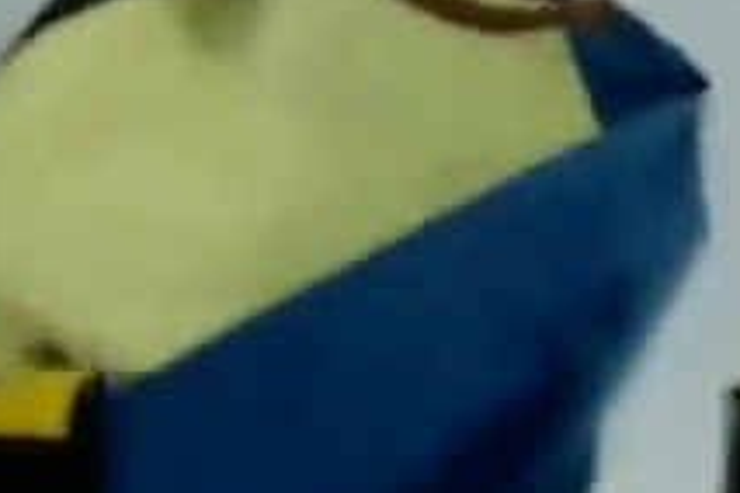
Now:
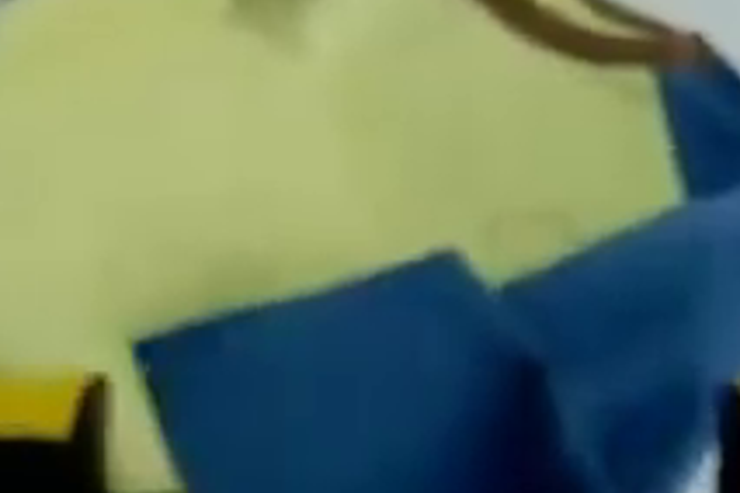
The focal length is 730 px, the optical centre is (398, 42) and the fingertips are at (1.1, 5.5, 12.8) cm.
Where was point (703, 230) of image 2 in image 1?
[616, 158]
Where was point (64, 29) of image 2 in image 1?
[55, 87]
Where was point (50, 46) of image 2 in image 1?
[47, 105]
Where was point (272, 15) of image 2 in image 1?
[230, 45]
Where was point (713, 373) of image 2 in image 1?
[641, 284]
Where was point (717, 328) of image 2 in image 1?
[637, 235]
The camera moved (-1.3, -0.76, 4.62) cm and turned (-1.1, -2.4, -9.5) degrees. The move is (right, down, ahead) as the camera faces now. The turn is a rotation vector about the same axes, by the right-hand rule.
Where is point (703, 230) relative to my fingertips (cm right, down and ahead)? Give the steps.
Same point in image 1: (616, 158)
Lens distortion: too large to triangulate
Depth ≈ 21.5 cm
Right of the camera ≈ 9.8 cm
Down from the camera ≈ 6.1 cm
Offset = (right, down, depth) - fingertips = (9.8, 6.1, 21.5) - (1.1, 5.5, 12.8) = (8.7, 0.6, 8.7) cm
Would the fingertips close on that exact spot? no
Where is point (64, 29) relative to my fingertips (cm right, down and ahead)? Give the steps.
Same point in image 1: (55, 87)
Lens distortion: too large to triangulate
Depth ≈ 19.5 cm
Right of the camera ≈ -9.7 cm
Down from the camera ≈ -0.4 cm
Offset = (right, down, depth) - fingertips = (-9.7, -0.4, 19.5) - (1.1, 5.5, 12.8) = (-10.8, -5.9, 6.7) cm
Would the fingertips close on that exact spot? no
